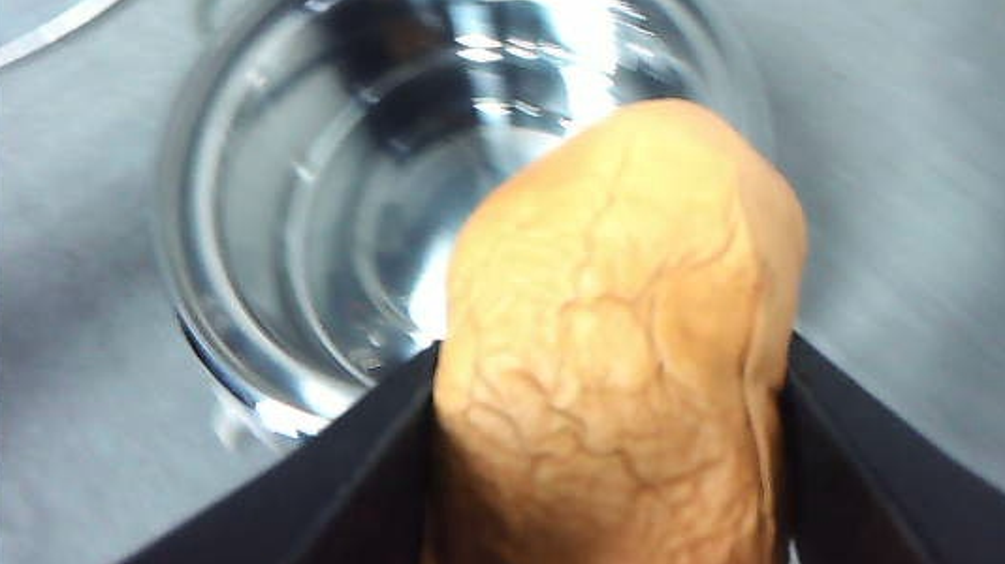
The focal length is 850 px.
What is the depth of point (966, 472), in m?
0.087
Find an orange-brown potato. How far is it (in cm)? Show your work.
Position in the image: (625, 275)
Edge pixels: (443, 349), (782, 371)
Size in the image = √((782 − 443)² + (371 − 349)²) = 340 px
True size ≈ 4.1 cm
Depth = focal length × true size / size in the image = 850 × 4.1 / 340 = 10.2 cm
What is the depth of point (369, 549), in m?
0.088
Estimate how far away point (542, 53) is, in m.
0.433
